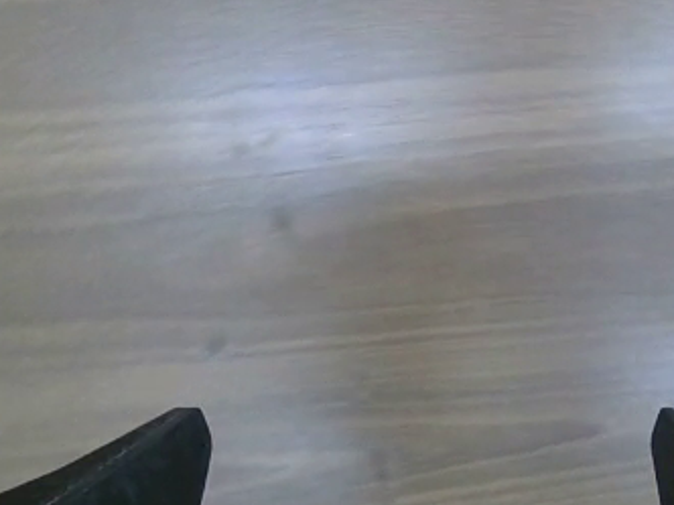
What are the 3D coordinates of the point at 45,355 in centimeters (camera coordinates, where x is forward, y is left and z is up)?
(27.2, 9.3, -3.4)

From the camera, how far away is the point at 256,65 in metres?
0.259

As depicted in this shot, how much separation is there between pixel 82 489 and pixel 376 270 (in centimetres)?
16.5

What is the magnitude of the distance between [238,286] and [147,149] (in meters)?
0.051

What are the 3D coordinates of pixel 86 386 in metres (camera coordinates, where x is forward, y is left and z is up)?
(0.272, 0.081, -0.044)

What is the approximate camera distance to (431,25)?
255 mm

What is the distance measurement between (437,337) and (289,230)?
60mm

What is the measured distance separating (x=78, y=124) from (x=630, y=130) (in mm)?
175

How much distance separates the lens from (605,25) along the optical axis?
0.252 metres

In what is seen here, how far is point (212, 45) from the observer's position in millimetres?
259

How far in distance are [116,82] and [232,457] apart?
125mm

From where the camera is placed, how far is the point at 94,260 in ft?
0.879

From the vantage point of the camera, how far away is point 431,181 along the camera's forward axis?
0.260 meters

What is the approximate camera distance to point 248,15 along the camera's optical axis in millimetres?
258

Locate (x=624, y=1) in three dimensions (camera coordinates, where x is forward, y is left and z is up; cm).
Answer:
(25.1, -9.2, 8.1)

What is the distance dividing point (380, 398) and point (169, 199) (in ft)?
0.307

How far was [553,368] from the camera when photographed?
0.263m

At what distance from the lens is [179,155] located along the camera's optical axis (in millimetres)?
263
